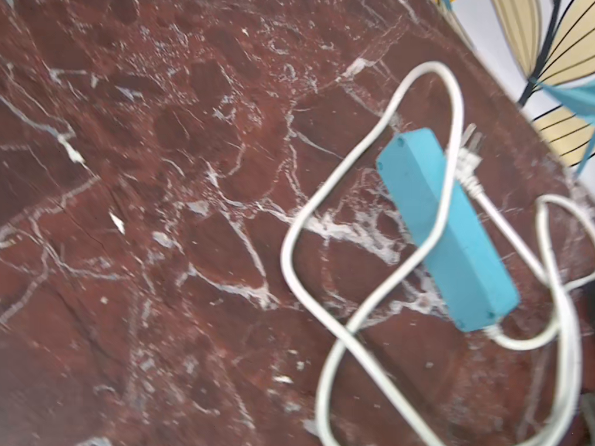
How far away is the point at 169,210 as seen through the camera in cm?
29.3

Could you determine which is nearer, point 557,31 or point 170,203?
point 170,203

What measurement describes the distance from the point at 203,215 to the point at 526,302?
0.969ft

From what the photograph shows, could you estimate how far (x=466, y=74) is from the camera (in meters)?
0.432

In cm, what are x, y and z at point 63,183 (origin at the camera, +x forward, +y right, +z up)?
(28.4, -14.2, 2.2)

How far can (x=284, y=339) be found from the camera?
27.9 centimetres

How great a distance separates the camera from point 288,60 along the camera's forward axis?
14.53 inches

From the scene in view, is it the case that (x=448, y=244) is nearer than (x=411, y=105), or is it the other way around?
(x=448, y=244)

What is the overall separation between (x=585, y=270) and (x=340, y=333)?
307 millimetres

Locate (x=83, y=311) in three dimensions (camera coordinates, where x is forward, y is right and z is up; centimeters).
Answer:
(25.9, -12.2, -5.0)

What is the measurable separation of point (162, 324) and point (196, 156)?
115 mm

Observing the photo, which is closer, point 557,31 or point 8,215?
point 8,215

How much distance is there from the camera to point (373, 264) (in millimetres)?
316

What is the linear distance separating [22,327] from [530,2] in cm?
52.4

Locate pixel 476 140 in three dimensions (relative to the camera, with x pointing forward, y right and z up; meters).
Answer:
(0.399, 0.192, 0.082)

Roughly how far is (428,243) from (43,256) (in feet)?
0.804

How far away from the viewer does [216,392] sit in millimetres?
258

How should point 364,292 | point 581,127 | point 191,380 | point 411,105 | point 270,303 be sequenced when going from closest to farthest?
point 191,380 → point 270,303 → point 364,292 → point 411,105 → point 581,127

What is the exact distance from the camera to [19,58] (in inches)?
12.10

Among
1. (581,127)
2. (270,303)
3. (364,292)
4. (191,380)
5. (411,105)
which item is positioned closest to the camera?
(191,380)

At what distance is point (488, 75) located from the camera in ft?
1.454

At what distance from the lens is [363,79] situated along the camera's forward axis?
0.385m
